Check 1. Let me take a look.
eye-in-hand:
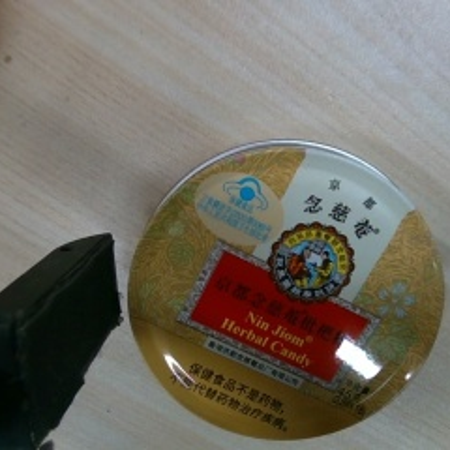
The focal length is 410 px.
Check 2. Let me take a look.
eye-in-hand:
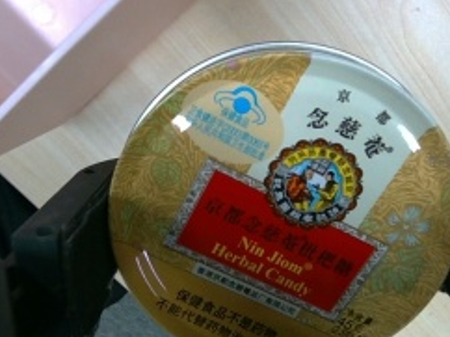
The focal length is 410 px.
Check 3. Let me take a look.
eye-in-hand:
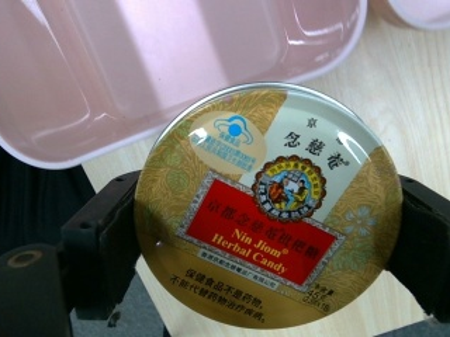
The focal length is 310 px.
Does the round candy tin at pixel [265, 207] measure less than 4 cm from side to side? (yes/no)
No
